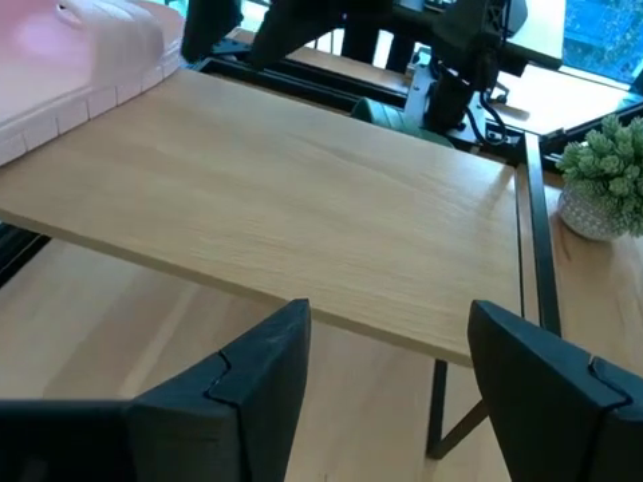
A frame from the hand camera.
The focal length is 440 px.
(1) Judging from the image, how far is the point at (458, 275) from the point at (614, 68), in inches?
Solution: 136.1
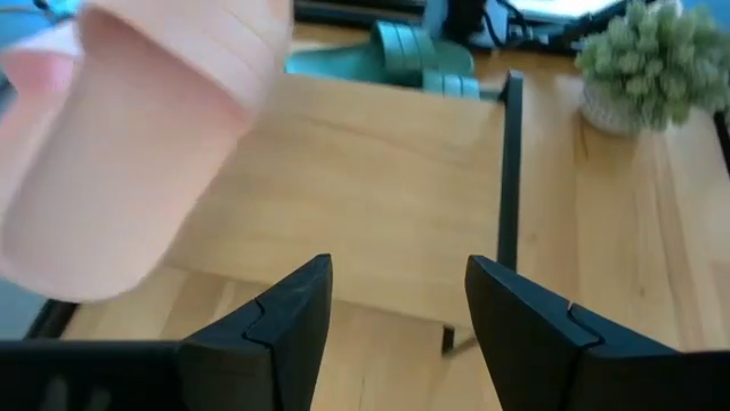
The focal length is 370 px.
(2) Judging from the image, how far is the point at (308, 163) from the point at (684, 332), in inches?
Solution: 15.9
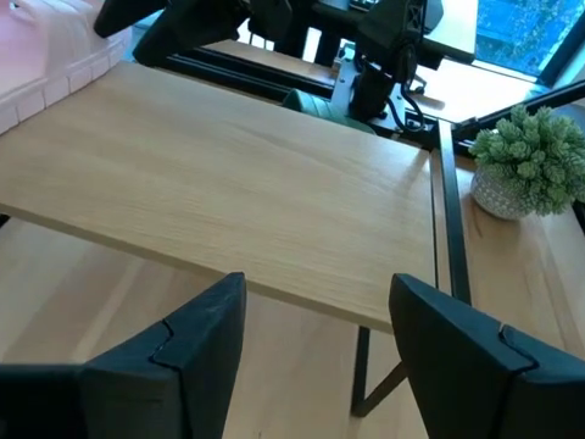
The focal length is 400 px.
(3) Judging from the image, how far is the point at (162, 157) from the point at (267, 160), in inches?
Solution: 3.1
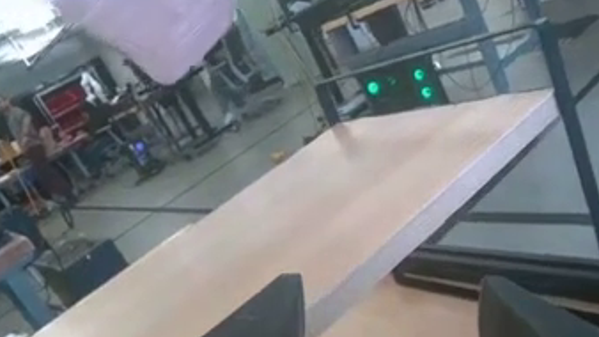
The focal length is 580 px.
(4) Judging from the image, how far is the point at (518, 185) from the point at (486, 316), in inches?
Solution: 101.1
